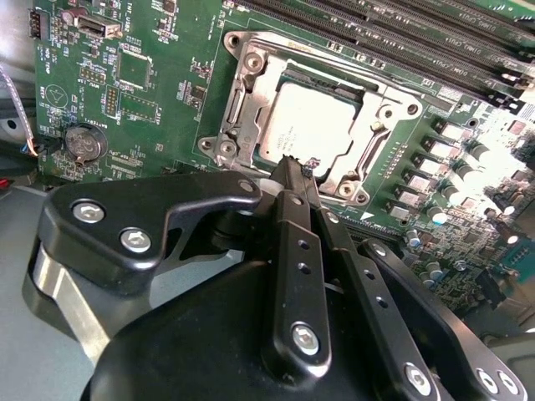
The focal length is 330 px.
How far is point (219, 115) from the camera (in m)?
0.175
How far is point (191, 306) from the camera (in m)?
0.068
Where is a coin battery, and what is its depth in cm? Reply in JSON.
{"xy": [84, 142], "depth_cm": 18.3}
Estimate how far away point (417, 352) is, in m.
0.072
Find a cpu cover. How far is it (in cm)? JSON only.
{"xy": [248, 93], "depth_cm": 16.2}
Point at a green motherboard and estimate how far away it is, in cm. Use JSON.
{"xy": [160, 93], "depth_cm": 17.1}
